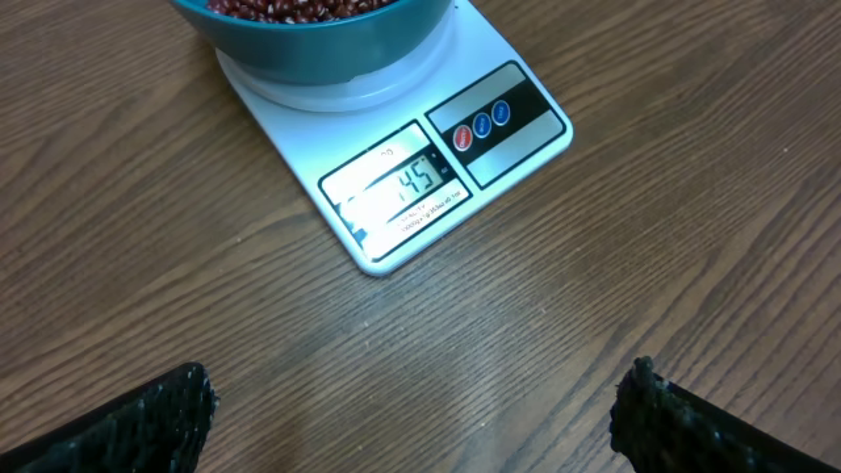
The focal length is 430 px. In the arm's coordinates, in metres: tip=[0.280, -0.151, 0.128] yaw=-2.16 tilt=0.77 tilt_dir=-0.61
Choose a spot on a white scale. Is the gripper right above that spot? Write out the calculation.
White scale: pixel (408, 143)
Where the gripper would land: (412, 381)
Offset right in the image: about -0.005 m
Offset up in the image: about 0.128 m
Image right, in the arm's axes = (cos(yaw), sin(yaw)) = (cos(-2.16), sin(-2.16)) = (-0.556, -0.831)
Image up, in the arm's axes = (-sin(yaw), cos(yaw)) = (0.831, -0.556)
Move = offset right * image right + offset up * image up = -0.005 * (-0.556, -0.831) + 0.128 * (0.831, -0.556) = (0.109, -0.067) m
Goal = tip + move = (0.280, -0.151) + (0.109, -0.067) = (0.389, -0.218) m
Length of the move = sqrt(0.109^2 + (-0.067)^2) = 0.128 m
Lined up (within 0.02 m)? 0.128 >= 0.02, so no
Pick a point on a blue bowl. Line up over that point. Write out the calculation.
Blue bowl: pixel (313, 53)
Where the gripper would land: (412, 381)
Offset right in the image: about -0.046 m
Offset up in the image: about 0.134 m
Image right, in the arm's axes = (cos(yaw), sin(yaw)) = (cos(-2.16), sin(-2.16)) = (-0.556, -0.831)
Image up, in the arm's axes = (-sin(yaw), cos(yaw)) = (0.831, -0.556)
Move = offset right * image right + offset up * image up = -0.046 * (-0.556, -0.831) + 0.134 * (0.831, -0.556) = (0.137, -0.036) m
Goal = tip + move = (0.280, -0.151) + (0.137, -0.036) = (0.417, -0.187) m
Length of the move = sqrt(0.137^2 + (-0.036)^2) = 0.142 m
Lined up already (within 0.02 m)? 0.142 >= 0.02, so no
